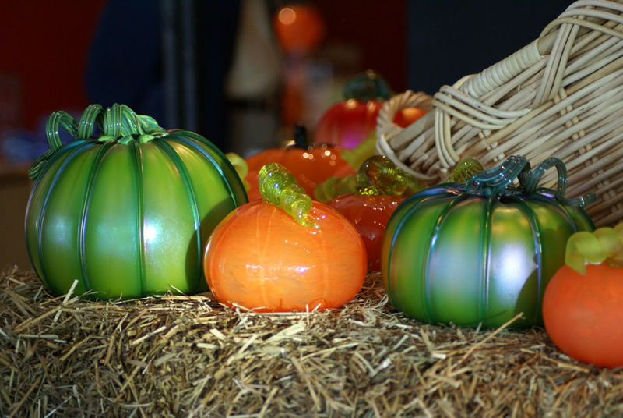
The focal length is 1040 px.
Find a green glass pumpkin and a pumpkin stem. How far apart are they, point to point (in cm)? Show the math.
Green glass pumpkin: pixel (125, 204), depth ≈ 94.0 cm
Pumpkin stem: pixel (106, 125), depth ≈ 99.6 cm
Offset across the image ≈ 8.2 cm
Depth offset = 99.6 - 94.0 = 5.6 cm
Straight-line distance = sqrt(offset across the image^2 + depth offset^2) = sqrt(8.2^2 + 5.6^2) = 9.9 cm
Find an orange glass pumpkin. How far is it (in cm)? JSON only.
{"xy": [284, 254], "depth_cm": 88.2}
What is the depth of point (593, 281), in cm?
78.9
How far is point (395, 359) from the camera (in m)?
0.808
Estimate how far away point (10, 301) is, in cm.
97.2
